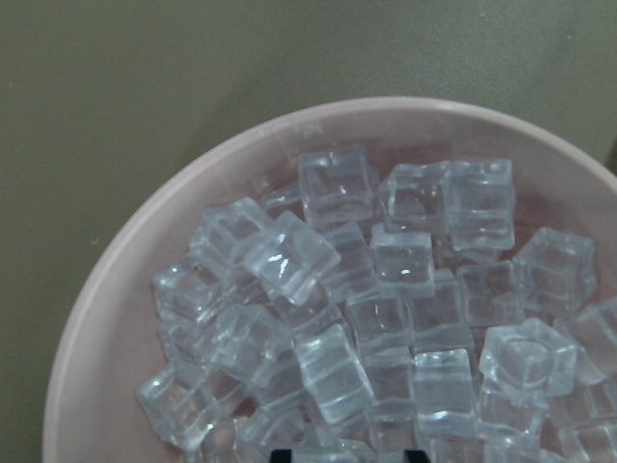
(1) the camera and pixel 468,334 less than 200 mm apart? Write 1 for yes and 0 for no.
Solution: 1
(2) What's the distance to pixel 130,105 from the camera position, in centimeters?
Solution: The depth is 22.2 cm.
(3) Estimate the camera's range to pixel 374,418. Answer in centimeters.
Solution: It's 17.1 cm away.
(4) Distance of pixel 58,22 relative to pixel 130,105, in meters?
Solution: 0.054 m or so.
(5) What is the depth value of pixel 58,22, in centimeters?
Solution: It's about 22.0 cm away.
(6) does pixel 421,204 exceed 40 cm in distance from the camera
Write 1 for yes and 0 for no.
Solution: 0
